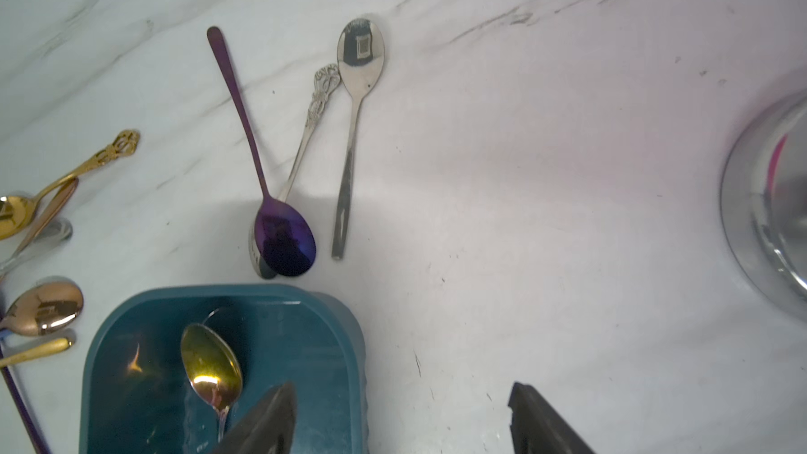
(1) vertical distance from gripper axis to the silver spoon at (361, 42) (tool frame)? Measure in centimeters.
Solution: 10.3 up
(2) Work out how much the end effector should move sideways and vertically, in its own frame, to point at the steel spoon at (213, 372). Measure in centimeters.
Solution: 12.9 to the left and 8.6 down
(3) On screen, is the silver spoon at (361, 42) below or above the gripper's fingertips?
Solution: above
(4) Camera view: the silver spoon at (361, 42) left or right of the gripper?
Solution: left
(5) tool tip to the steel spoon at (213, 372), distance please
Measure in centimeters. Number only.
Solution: 17.5
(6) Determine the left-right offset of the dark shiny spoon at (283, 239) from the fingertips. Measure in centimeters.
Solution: 8.7 to the left
